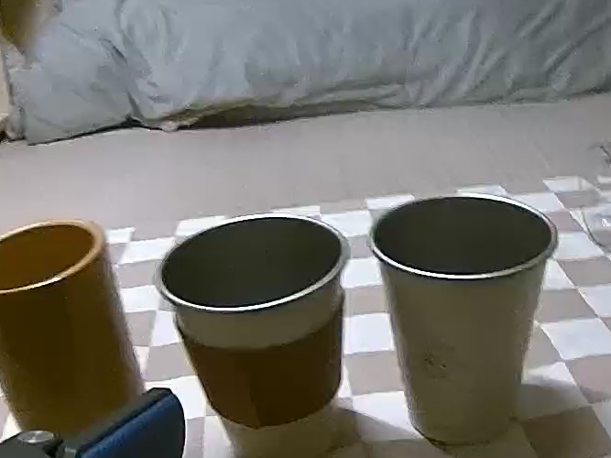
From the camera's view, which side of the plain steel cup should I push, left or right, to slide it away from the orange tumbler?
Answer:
left
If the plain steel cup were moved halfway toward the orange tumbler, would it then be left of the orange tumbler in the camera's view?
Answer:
no
